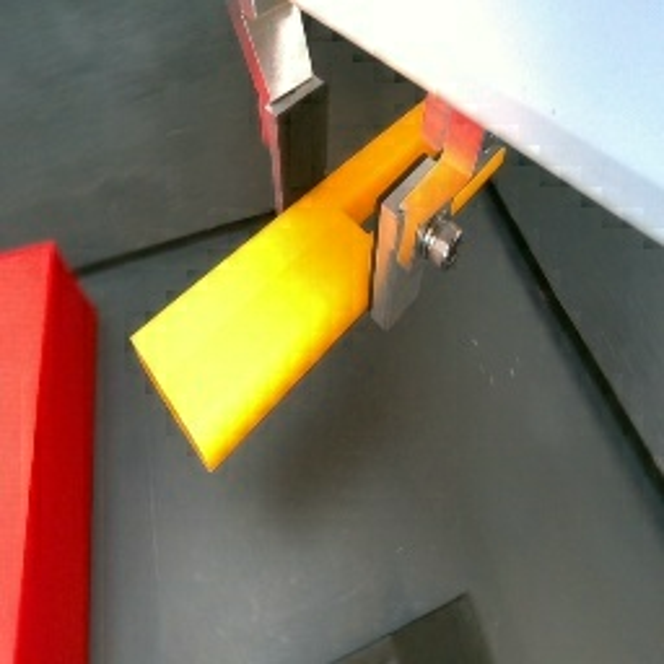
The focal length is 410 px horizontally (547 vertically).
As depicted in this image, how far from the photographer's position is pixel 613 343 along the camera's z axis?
22.1 cm

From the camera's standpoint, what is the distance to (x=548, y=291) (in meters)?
0.26

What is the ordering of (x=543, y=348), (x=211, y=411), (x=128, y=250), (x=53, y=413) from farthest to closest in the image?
(x=128, y=250) → (x=543, y=348) → (x=53, y=413) → (x=211, y=411)

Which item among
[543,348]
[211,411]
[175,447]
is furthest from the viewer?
[543,348]

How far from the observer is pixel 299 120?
13.0cm

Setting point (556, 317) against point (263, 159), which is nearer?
point (556, 317)

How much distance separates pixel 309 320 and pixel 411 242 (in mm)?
34

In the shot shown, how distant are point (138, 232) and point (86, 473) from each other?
120 millimetres

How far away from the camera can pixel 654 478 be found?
20.9cm

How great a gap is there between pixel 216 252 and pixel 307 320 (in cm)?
17.4

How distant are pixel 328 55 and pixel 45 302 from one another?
202 millimetres

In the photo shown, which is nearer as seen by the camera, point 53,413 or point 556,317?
point 53,413

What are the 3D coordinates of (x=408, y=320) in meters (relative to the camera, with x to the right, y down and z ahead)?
(0.052, -0.005, 0.252)

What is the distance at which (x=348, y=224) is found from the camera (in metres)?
0.14

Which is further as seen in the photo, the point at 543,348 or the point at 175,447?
the point at 543,348

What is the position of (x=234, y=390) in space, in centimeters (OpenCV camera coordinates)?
(-2.4, 1.2, 11.0)

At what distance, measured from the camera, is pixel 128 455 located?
0.22 meters

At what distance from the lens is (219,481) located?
0.21 metres

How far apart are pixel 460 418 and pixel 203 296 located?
0.16m

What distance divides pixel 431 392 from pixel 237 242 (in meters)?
0.15

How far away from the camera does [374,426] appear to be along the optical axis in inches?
8.82

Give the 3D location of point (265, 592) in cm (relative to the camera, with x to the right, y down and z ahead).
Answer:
(-2.8, 9.3, 19.1)

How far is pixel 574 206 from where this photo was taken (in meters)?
0.24
